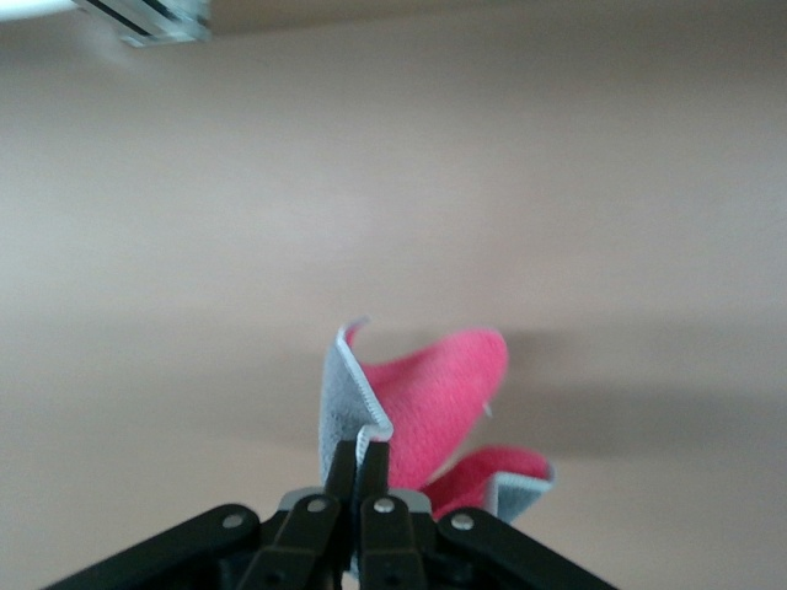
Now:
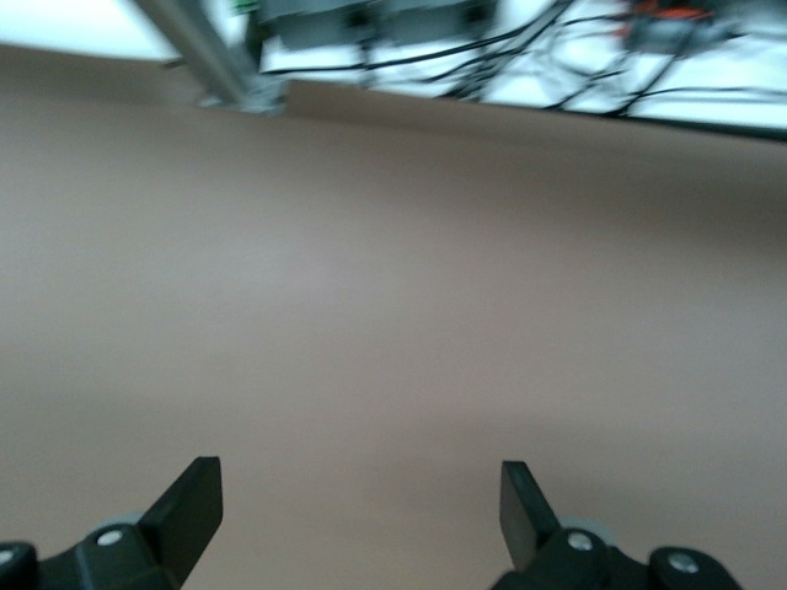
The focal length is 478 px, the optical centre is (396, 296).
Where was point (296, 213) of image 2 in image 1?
[244, 144]
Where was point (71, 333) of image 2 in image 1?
[61, 310]
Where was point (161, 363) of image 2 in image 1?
[146, 325]
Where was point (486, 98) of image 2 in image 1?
out of view
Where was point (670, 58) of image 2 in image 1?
out of view
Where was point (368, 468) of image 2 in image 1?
hidden
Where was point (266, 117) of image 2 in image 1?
[192, 43]
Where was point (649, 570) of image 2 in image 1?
on the gripper
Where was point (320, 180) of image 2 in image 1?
[261, 102]
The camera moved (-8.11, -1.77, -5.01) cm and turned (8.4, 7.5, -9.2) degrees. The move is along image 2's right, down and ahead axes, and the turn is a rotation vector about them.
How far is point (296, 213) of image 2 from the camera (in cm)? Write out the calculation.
Match in image 1: (244, 144)
Lens distortion: small
Without the rotation = (244, 144) rotated by (-8.4, -7.5, 9.2) degrees = (201, 186)
Shift in x = 201 - 296 = -95 px
Pixels from centre = 201 - 396 = -195 px
Depth = (focal length × move right - pixels from centre × move ahead) / shift = (478 × (-8.11) - (-195) × (-5.01)) / (-95) = (-3876.58 - 976.95) / (-95) = -4853.53 / (-95) = 51.1 cm
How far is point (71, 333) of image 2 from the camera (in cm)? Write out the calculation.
Match in image 1: (61, 310)
Lens distortion: small
Without the rotation = (61, 310) rotated by (-8.4, -7.5, 9.2) degrees = (-49, 320)
Shift in x = -49 - 71 = -120 px
Pixels from centre = -49 - 396 = -445 px
Depth = (focal length × move right - pixels from centre × move ahead) / shift = (478 × (-8.11) - (-445) × (-5.01)) / (-120) = (-3876.58 - 2229.45) / (-120) = -6106.03 / (-120) = 50.9 cm
